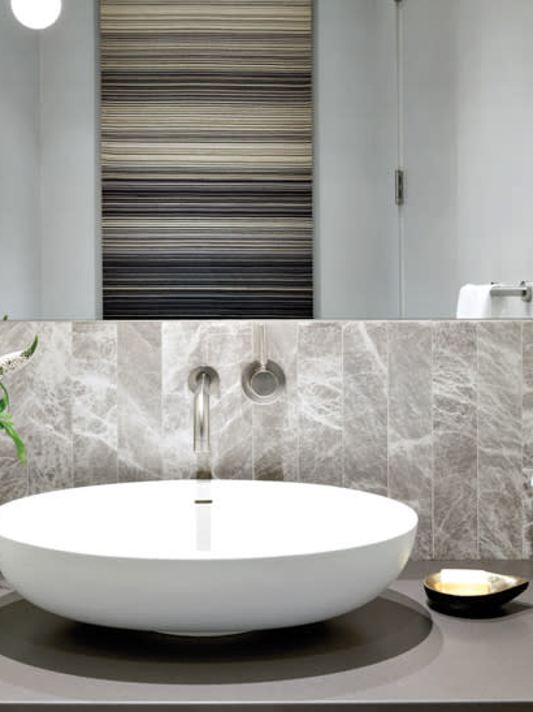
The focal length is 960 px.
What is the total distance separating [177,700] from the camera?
101 cm

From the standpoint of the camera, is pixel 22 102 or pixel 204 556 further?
pixel 22 102

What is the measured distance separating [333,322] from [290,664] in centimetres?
62

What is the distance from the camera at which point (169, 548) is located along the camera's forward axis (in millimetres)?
1371

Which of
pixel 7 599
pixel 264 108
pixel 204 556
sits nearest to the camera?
pixel 204 556

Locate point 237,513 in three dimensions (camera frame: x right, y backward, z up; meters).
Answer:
(-0.05, -1.43, -0.24)

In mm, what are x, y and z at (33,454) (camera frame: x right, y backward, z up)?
(-380, -1535, -160)

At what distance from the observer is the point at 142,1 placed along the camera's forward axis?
1.57 metres

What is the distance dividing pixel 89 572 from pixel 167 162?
77 centimetres

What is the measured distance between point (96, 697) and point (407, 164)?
1.00 metres

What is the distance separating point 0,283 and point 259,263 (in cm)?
43

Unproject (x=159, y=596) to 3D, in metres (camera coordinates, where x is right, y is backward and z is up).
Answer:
(-0.12, -1.04, -0.26)

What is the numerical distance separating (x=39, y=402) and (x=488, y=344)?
74 cm

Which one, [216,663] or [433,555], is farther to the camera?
[433,555]

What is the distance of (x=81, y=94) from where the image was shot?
157 cm

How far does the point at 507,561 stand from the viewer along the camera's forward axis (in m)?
1.60

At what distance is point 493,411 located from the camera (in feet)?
5.21

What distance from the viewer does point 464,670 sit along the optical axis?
1.11 meters

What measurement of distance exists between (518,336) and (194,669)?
80cm

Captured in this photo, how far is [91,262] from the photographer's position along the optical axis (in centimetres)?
157

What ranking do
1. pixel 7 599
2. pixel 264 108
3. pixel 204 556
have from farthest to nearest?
pixel 264 108
pixel 7 599
pixel 204 556

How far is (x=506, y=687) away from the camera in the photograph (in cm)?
106
